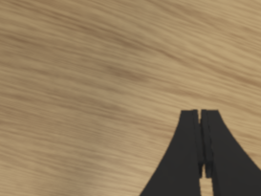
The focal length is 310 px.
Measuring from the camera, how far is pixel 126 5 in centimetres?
28.5

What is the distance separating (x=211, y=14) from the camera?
28.3 cm

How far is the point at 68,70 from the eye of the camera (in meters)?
0.323

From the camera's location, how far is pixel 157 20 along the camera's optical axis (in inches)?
11.43

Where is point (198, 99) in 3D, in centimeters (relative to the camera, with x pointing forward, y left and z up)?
(33.1, -7.3, -0.2)

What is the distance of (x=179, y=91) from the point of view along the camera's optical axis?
327 mm

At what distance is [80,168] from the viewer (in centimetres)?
38.7

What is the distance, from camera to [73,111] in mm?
347

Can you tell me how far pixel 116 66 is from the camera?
317 mm

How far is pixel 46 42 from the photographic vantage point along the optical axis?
0.309 m
